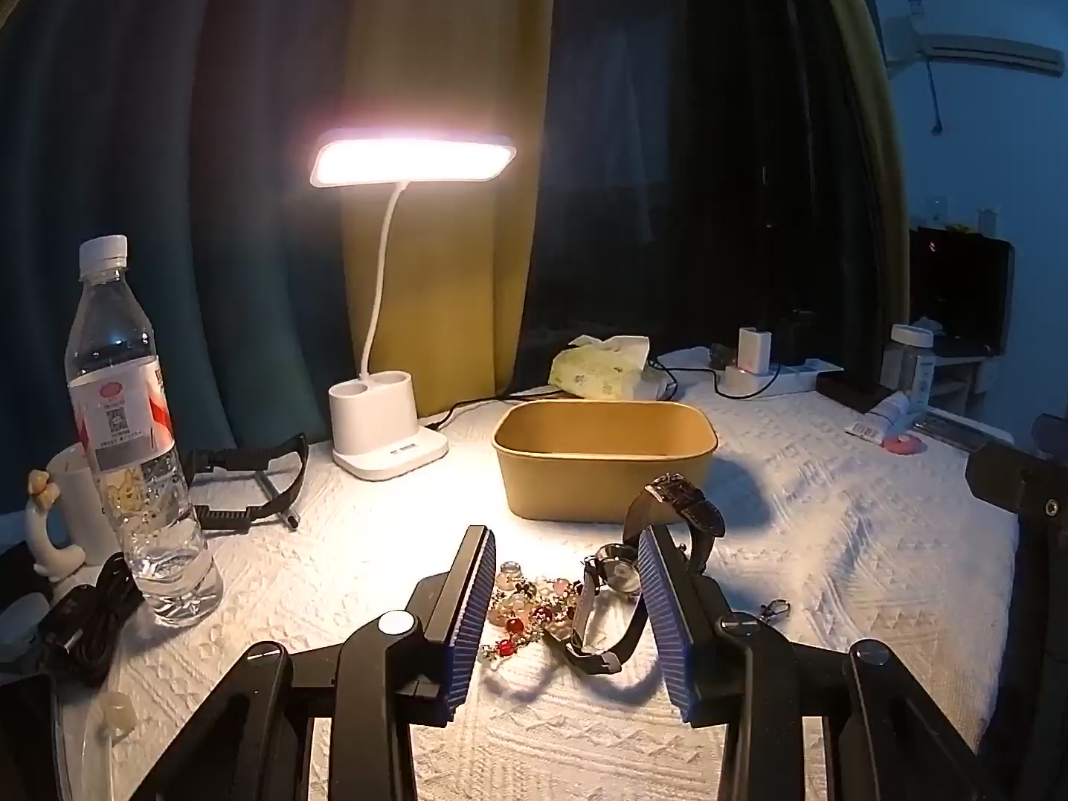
Question: 0.2 meters wide hole, the tan box pass or not
Reply YES or NO.
Answer: YES

Question: Looking at this photo, is the white desk lamp or the tan box farther from where the picture was taken?
Answer: the white desk lamp

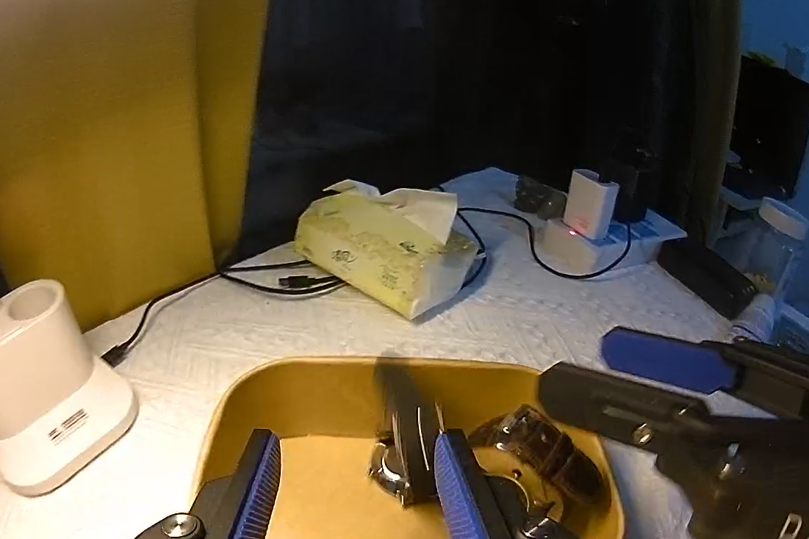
Question: 0.09 meters wide hole, the tissue pack pass or not
Reply YES or NO.
Answer: YES

Question: Looking at this photo, is the white desk lamp or the tissue pack farther from where the picture was taken?
Answer: the tissue pack

